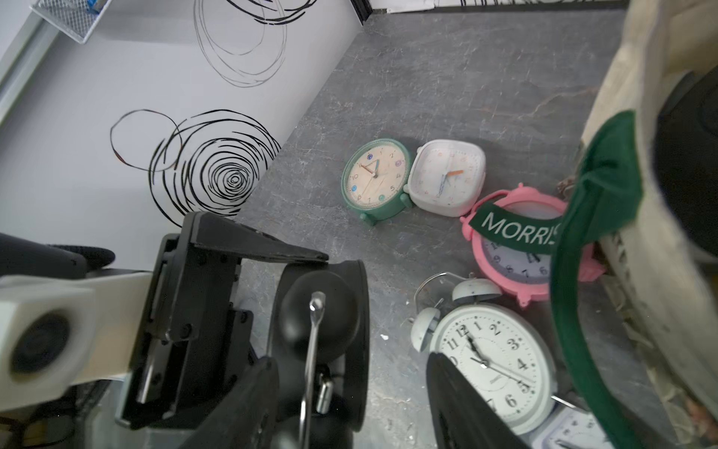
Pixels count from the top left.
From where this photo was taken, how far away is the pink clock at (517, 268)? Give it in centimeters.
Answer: 27.1 centimeters
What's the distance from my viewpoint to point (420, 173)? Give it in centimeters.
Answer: 35.8 centimeters
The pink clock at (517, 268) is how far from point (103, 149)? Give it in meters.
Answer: 0.715 meters
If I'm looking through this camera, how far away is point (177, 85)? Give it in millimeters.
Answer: 512 millimeters
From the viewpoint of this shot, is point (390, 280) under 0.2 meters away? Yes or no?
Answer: no
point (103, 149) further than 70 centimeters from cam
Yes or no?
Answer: no
